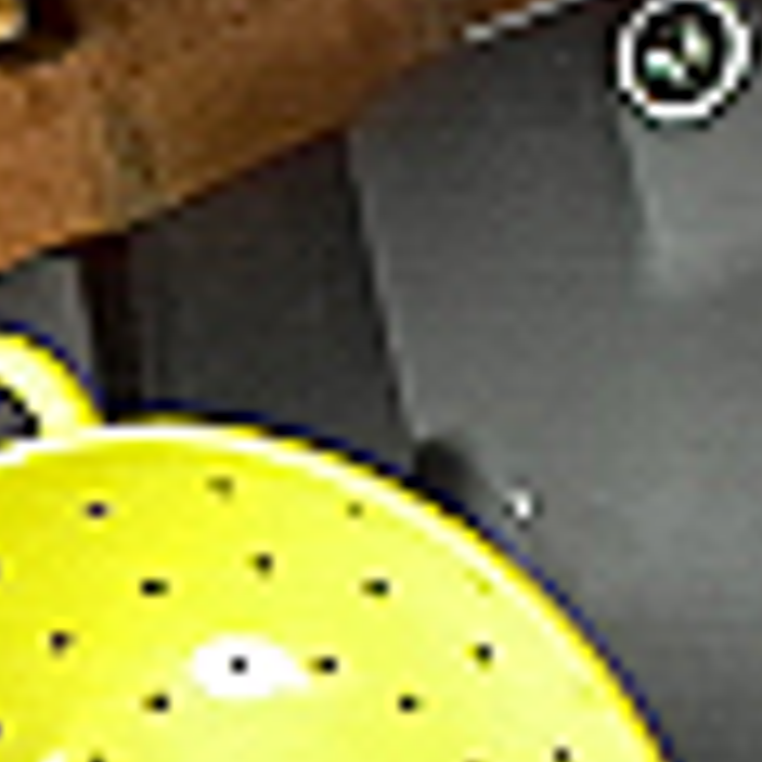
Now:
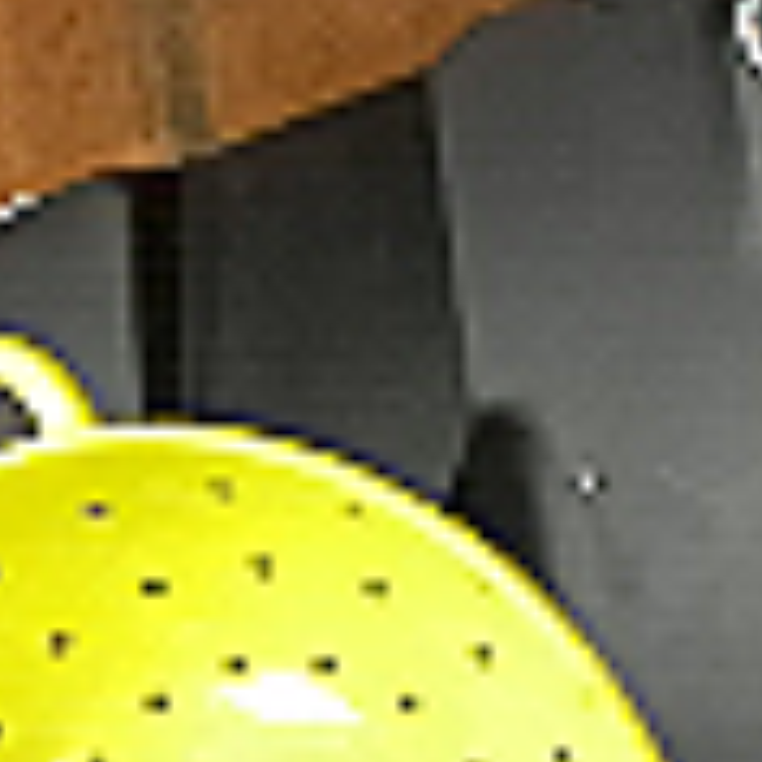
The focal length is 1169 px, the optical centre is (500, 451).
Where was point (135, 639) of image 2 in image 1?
moved
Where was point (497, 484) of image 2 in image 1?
out of view
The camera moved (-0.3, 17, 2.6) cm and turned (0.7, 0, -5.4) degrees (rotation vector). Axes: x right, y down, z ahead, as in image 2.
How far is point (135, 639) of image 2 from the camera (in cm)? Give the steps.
Match in image 1: it moved, so can't triangulate
Depth ≈ 15.2 cm
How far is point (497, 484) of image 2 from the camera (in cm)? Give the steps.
Match in image 1: out of view, so can't triangulate
Depth ≈ 47.9 cm
